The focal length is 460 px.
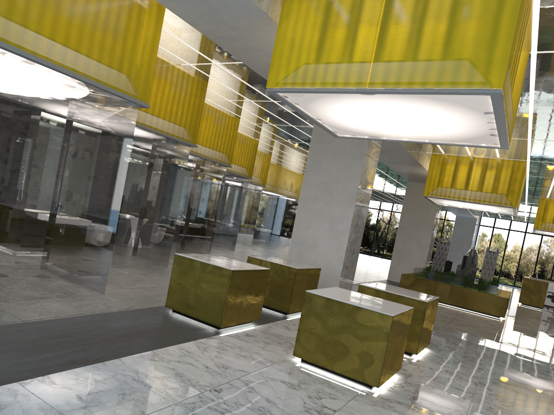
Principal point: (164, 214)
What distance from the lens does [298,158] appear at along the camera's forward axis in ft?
91.8

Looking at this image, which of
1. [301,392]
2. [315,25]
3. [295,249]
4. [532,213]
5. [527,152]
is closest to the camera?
[301,392]

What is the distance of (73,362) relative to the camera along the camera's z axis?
18.4 feet

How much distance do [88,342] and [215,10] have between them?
18.4 feet

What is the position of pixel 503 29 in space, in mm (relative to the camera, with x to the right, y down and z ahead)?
(4007, -2185, 5445)

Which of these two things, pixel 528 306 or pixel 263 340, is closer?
pixel 263 340

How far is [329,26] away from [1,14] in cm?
472

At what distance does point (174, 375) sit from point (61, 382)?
1.49m

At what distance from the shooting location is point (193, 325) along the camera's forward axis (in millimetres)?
8343

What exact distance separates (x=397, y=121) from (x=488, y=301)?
44.8ft

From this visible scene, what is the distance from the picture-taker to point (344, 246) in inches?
505

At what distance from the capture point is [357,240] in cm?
1347

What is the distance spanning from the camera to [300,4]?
23.1ft

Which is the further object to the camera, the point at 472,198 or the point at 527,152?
the point at 472,198

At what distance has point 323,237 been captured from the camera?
1319 cm

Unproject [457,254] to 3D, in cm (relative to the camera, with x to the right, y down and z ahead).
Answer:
(2648, 360, 4181)

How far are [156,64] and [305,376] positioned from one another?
8.83m

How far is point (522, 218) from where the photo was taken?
3793 cm

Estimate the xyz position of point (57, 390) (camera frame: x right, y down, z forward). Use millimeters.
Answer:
(-1122, 1832, 4803)

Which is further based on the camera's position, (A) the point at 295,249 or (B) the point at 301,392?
(A) the point at 295,249

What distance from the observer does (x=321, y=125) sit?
9051 mm

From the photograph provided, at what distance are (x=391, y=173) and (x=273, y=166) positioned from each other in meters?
8.23

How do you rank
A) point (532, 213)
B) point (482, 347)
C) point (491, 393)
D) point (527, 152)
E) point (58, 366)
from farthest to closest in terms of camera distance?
point (532, 213) > point (527, 152) > point (482, 347) > point (491, 393) > point (58, 366)
